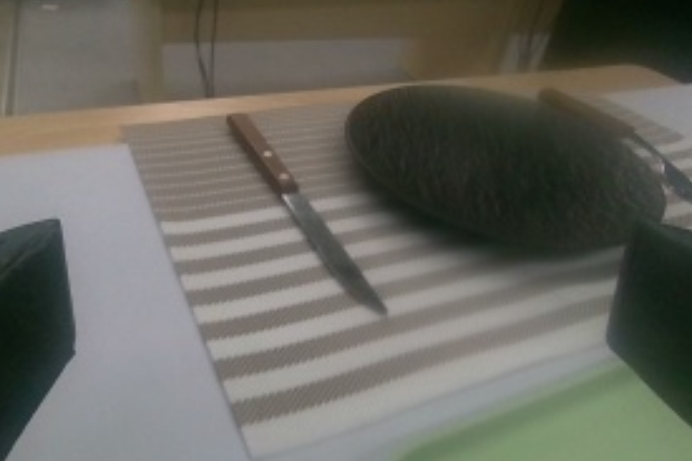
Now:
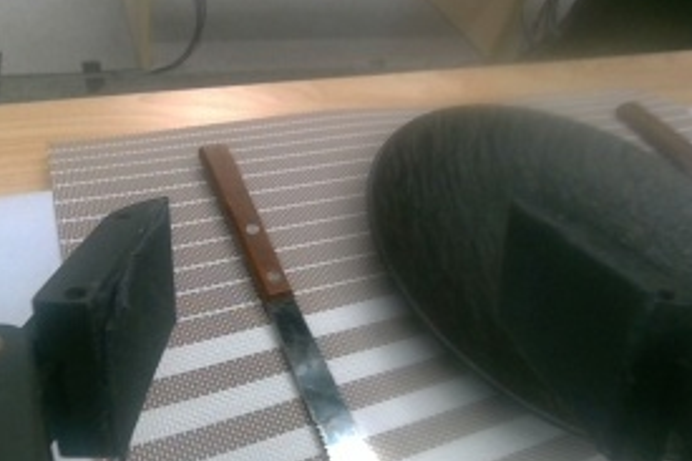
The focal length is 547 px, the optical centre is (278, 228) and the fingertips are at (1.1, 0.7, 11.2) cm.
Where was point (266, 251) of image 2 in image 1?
[278, 164]
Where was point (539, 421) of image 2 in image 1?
[478, 251]
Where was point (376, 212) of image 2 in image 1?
[352, 140]
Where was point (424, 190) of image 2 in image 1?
[385, 128]
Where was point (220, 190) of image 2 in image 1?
[243, 138]
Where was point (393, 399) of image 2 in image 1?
[371, 239]
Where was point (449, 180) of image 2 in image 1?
[404, 126]
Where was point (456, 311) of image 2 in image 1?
[411, 185]
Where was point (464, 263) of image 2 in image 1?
[414, 164]
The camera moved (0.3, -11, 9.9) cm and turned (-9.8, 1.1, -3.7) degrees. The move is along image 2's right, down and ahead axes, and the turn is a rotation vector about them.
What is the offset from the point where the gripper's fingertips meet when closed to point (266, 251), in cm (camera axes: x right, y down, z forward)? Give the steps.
Same point in image 1: (278, 164)
Lens distortion: small
Corrected for the turn = (278, 164) rotated by (9.8, -1.1, 3.7) degrees = (275, 66)
Shift in y = 66 − 251 = -185 px
Pixels from centre = 66 − 228 = -162 px
Depth = (focal length × move down − pixels from centre × move ahead) / shift = (547 × (-11) − (-162) × 9.9) / (-185) = (-6017 − (-1603.8)) / (-185) = -4413.2 / (-185) = 23.9 cm
Right of the camera = (x − centre x) × depth / focal length = (266 − 278) × 23.9 / 547 = -0.5 cm
Down from the camera = (y − centre y) × depth / focal length = (251 − 228) × 23.9 / 547 = 1.0 cm
From the fingertips = (right, down, depth) − fingertips = (-0.5, 1.0, 23.9) − (1.1, 0.7, 11.2) = (-1.6, 0.3, 12.7) cm
Would the fingertips close on that exact spot? no
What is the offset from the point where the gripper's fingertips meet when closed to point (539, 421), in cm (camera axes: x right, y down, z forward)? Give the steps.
Same point in image 1: (478, 251)
Lens distortion: small
Corrected for the turn = (478, 251) rotated by (9.8, -1.1, 3.7) degrees = (468, 170)
Shift in y = 170 − 421 = -251 px
Pixels from centre = 170 − 228 = -58 px
Depth = (focal length × move down − pixels from centre × move ahead) / shift = (547 × (-11) − (-58) × 9.9) / (-251) = (-6017 − (-574.2)) / (-251) = -5442.8 / (-251) = 21.7 cm
Right of the camera ≈ 10.5 cm
Down from the camera ≈ 7.8 cm
From the fingertips = (right, down, depth) − fingertips = (10.5, 7.8, 21.7) − (1.1, 0.7, 11.2) = (9.4, 7.1, 10.5) cm
Would the fingertips close on that exact spot? no
